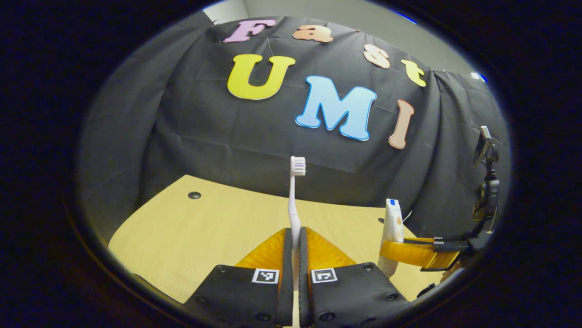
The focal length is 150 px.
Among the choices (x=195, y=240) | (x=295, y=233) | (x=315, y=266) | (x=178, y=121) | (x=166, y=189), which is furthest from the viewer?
(x=178, y=121)

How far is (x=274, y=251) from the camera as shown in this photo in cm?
9.0

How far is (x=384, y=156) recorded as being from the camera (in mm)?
746

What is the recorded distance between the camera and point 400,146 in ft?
2.262

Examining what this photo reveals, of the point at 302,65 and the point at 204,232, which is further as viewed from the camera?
the point at 302,65

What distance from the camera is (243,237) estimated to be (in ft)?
1.241

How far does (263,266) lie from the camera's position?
0.224ft

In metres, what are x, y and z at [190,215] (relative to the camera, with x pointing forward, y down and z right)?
(0.394, 0.194, -0.350)

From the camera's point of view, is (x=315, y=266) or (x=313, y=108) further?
(x=313, y=108)

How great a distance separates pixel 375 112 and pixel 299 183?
639 millimetres

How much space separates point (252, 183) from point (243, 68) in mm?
768

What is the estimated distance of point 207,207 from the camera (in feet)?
1.552

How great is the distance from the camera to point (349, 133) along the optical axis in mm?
724

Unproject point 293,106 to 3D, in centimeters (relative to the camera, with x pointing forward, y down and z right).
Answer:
(69.2, -35.4, 1.8)

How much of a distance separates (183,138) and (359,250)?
3.702 ft

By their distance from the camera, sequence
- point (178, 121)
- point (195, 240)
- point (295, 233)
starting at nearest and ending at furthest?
point (295, 233), point (195, 240), point (178, 121)

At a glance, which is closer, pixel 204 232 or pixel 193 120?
pixel 204 232

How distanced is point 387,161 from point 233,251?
0.928 meters

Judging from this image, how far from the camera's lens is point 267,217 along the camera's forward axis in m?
0.523

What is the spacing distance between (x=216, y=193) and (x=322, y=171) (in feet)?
1.860

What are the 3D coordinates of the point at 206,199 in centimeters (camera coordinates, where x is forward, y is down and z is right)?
(52.0, 15.5, -35.1)

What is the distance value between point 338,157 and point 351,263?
0.747m

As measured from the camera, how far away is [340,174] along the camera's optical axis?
79.9 centimetres
